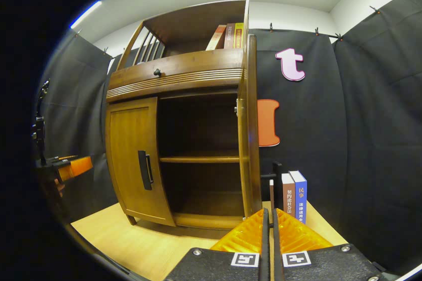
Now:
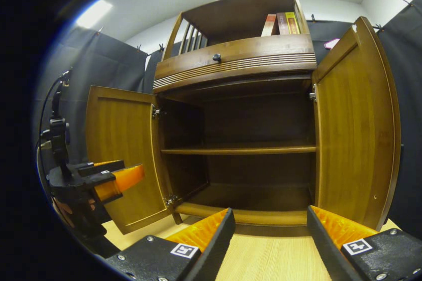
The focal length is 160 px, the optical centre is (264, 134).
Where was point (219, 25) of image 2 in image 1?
[176, 33]
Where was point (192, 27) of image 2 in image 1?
[151, 35]
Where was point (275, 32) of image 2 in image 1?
[220, 44]
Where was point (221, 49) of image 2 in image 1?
[165, 63]
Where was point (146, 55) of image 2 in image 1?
[111, 58]
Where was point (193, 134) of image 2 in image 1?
hidden
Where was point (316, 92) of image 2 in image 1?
[238, 107]
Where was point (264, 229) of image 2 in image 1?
[206, 232]
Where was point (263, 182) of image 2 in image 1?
[208, 188]
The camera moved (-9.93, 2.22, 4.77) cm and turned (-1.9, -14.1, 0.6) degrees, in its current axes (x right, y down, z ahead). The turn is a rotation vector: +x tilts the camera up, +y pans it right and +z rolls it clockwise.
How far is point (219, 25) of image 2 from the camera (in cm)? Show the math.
In image 1: (176, 33)
Lens distortion: too large to triangulate
Depth by eye ≈ 73.5 cm
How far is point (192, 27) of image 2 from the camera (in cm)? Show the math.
In image 1: (151, 35)
Lens distortion: too large to triangulate
Depth by eye ≈ 69.6 cm
